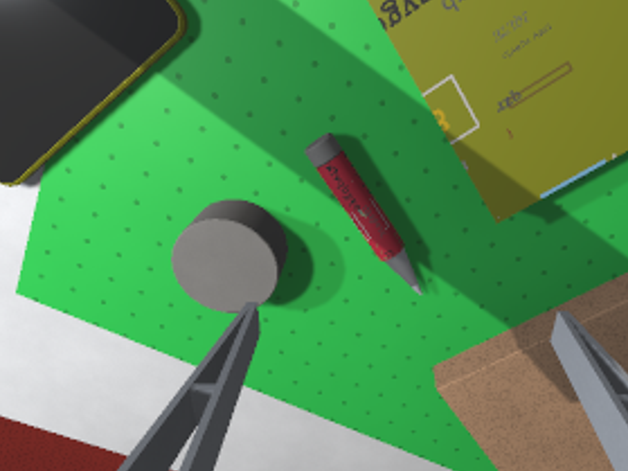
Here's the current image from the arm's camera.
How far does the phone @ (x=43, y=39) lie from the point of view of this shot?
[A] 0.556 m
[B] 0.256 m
[B] 0.256 m
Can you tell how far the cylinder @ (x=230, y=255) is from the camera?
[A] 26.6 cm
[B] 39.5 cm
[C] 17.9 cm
[A] 26.6 cm
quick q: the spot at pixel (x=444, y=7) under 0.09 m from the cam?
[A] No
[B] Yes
[A] No
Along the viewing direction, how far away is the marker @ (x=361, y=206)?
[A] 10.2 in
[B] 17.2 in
[A] 10.2 in
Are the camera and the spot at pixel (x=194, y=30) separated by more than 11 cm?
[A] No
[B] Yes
[B] Yes
